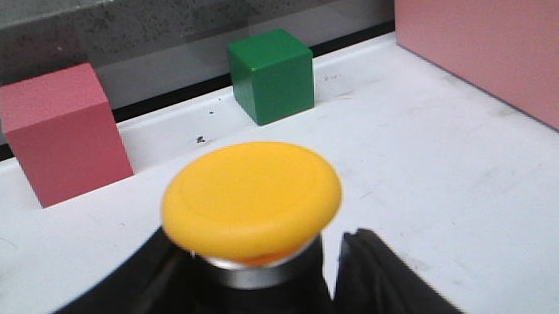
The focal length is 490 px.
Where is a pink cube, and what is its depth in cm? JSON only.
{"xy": [57, 120], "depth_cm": 28.7}
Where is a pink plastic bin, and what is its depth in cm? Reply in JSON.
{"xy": [495, 4], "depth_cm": 32.6}
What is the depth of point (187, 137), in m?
0.362
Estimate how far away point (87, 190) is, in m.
0.320
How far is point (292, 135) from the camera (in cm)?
35.4
